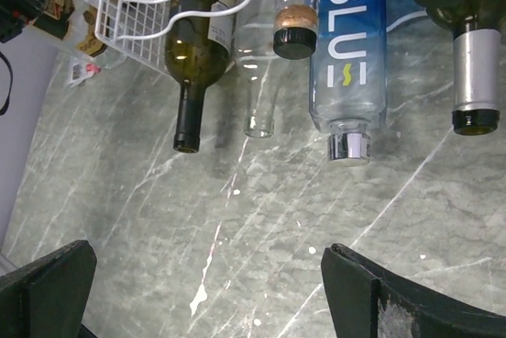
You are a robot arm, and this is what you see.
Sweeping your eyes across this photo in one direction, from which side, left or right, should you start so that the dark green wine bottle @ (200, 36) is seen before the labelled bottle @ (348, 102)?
left

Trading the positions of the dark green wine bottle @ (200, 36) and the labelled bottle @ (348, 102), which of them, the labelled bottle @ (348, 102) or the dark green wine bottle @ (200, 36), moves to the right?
the dark green wine bottle

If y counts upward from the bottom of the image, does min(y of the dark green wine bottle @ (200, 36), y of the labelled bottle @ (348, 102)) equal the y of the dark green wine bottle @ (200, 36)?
no

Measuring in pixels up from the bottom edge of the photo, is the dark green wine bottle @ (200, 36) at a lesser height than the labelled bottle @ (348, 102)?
no

